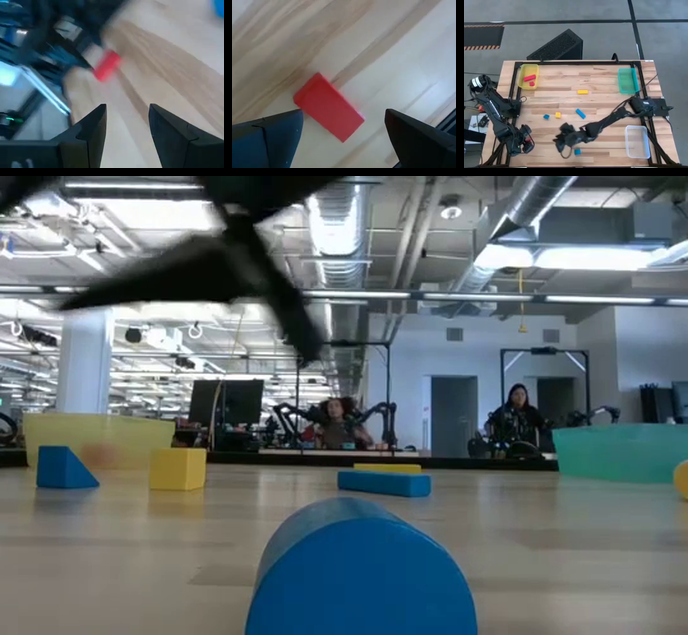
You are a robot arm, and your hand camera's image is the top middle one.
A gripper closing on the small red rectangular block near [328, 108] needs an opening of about 31 mm.
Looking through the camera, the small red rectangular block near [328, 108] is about 135 mm away.
